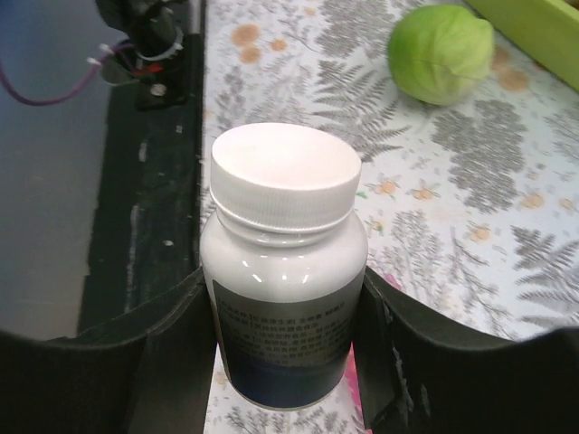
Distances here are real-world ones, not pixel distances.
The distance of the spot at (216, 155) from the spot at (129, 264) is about 13.0 inches.
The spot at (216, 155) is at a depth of 3.4 inches.
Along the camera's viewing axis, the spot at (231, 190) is 3.3 inches out.
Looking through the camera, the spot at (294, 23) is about 18.4 inches away.
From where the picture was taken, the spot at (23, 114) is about 19.7 inches away.
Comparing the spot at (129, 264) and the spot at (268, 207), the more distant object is the spot at (129, 264).
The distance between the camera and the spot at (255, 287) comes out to 3.6 inches.
